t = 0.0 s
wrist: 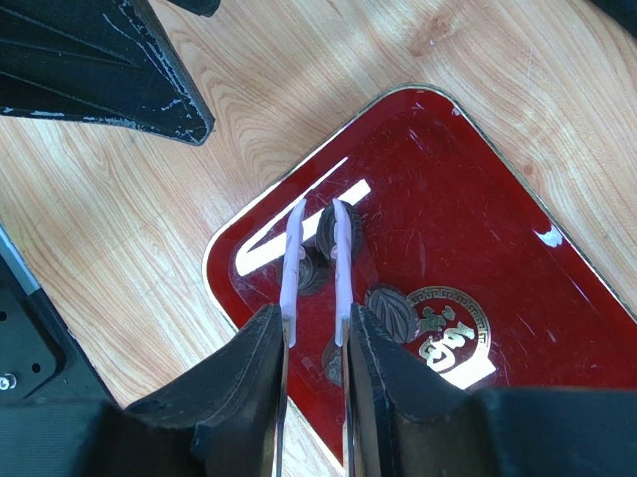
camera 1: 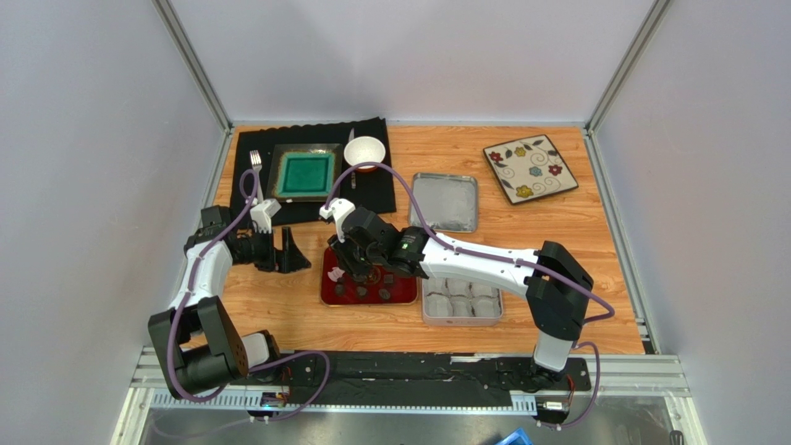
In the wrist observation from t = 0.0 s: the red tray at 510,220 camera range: 252 mm.
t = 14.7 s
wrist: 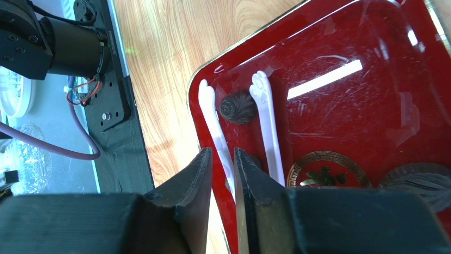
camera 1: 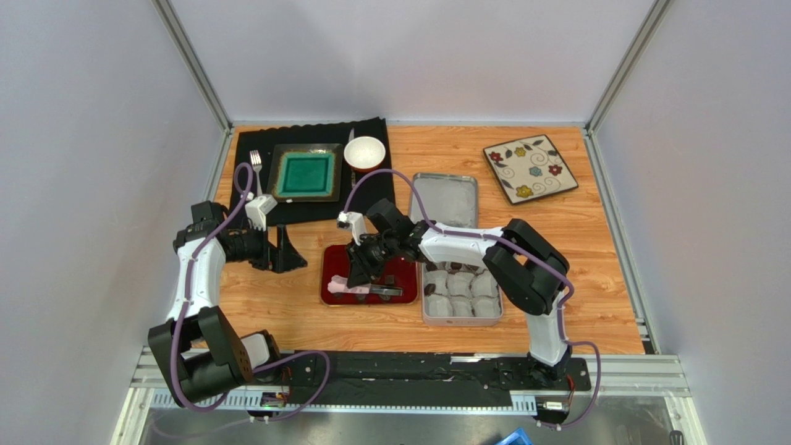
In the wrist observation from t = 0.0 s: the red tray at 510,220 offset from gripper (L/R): Right: 106 mm.
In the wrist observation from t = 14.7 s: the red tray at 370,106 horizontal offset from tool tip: Right: 92 mm.
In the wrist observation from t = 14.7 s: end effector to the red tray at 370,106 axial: 17 mm.
